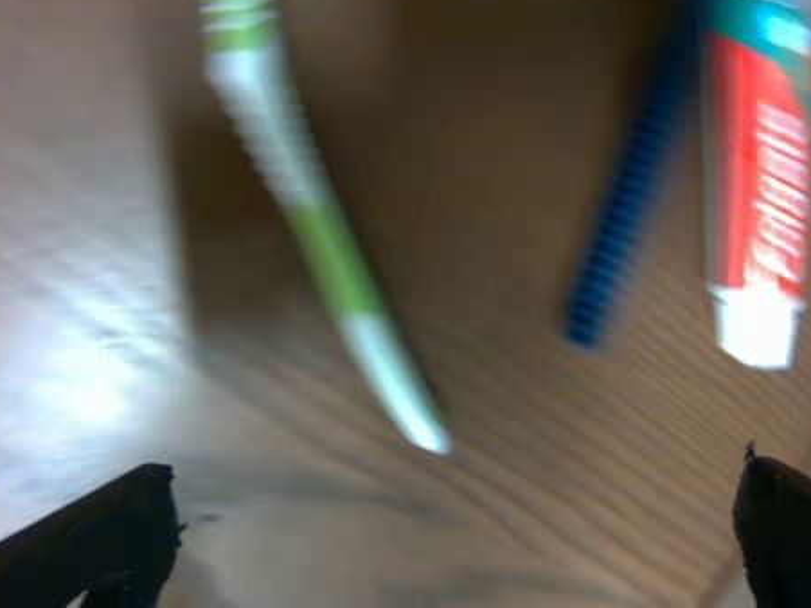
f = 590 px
Must the end effector translate rightward to align with the toothpaste at (761, 44)?
Answer: Yes.
How far does the toothpaste at (761, 44) lie from the point of view of this shot? In centimeters, please. Reply in plain English.
Answer: Approximately 16.3 cm.
